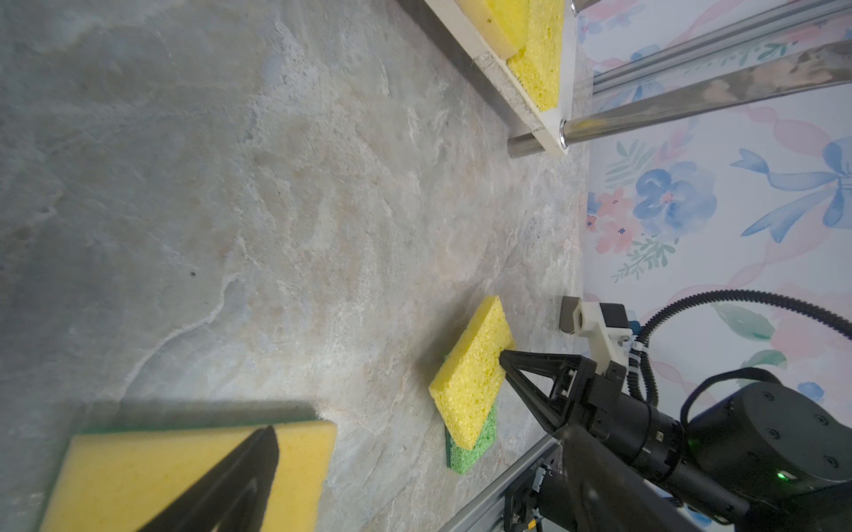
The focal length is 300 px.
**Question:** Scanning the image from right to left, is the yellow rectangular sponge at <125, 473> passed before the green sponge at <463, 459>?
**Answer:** no

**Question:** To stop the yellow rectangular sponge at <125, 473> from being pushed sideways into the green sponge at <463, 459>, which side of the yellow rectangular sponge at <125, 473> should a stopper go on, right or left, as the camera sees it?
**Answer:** right

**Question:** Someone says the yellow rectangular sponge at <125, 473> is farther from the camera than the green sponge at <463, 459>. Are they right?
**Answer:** no

